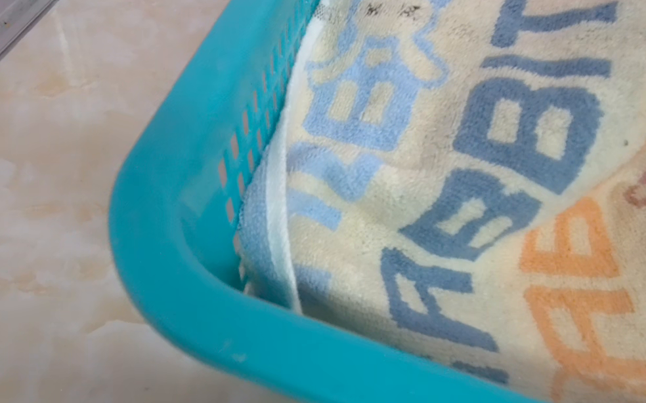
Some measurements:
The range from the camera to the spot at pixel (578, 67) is 19.2 cm.
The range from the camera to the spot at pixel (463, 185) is 17.8 cm.
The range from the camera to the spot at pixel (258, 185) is 16.4 cm.
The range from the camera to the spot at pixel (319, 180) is 17.9 cm.
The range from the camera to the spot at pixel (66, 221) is 19.7 cm.
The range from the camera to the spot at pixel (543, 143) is 18.4 cm.
